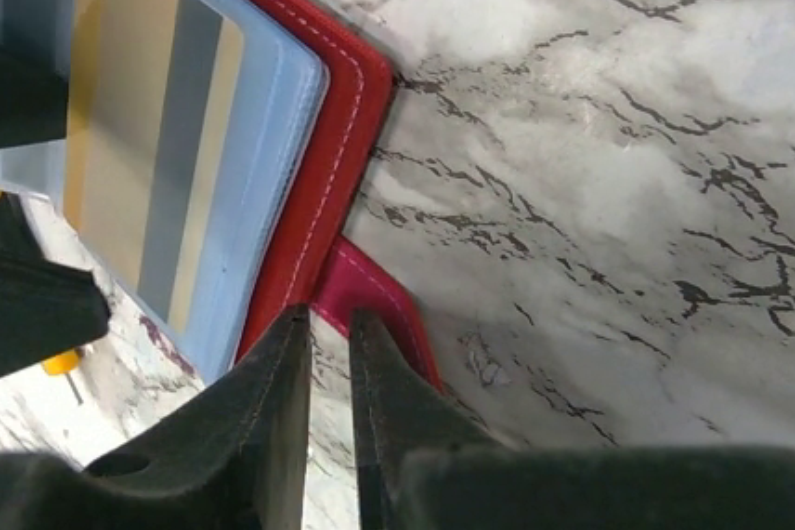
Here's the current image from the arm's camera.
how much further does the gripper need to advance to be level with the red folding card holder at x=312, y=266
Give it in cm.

1.0 centimeters

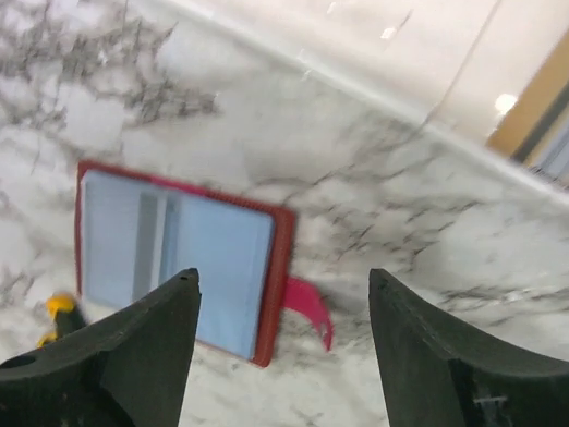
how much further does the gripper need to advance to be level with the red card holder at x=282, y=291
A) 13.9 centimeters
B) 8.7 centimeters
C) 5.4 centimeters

C

